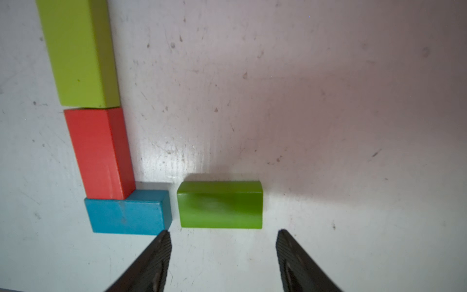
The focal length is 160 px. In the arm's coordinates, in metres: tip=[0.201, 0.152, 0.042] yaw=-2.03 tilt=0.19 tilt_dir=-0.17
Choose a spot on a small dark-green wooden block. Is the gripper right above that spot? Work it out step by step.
Small dark-green wooden block: at (219, 205)
Where the gripper would land: (229, 213)
Offset right in the image ≈ -0.008 m
Offset up in the image ≈ 0.006 m
Image right, in the arm's axes = (cos(yaw), sin(yaw)) = (cos(-2.03), sin(-2.03)) = (-0.443, -0.896)
Image up, in the arm's axes = (-sin(yaw), cos(yaw)) = (0.896, -0.443)
Move = offset right × image right + offset up × image up = -0.008 × (-0.443, -0.896) + 0.006 × (0.896, -0.443) = (0.009, 0.005) m
Target = tip + move = (0.201, 0.152) + (0.009, 0.005) = (0.210, 0.157) m
Distance to move = √(0.009² + 0.005²) = 0.010 m
Lined up (within 0.02 m)? 0.010 < 0.02, so yes
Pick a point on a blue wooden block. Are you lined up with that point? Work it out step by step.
Blue wooden block: at (126, 215)
Where the gripper would land: (229, 213)
Offset right in the image ≈ -0.078 m
Offset up in the image ≈ -0.006 m
Image right, in the arm's axes = (cos(yaw), sin(yaw)) = (cos(-2.03), sin(-2.03)) = (-0.443, -0.896)
Image up, in the arm's axes = (-sin(yaw), cos(yaw)) = (0.896, -0.443)
Move = offset right × image right + offset up × image up = -0.078 × (-0.443, -0.896) + (-0.006) × (0.896, -0.443) = (0.029, 0.073) m
Target = tip + move = (0.201, 0.152) + (0.029, 0.073) = (0.230, 0.225) m
Distance to move = √(0.029² + 0.073²) = 0.079 m
Lined up (within 0.02 m)? 0.079 ≥ 0.02, so no
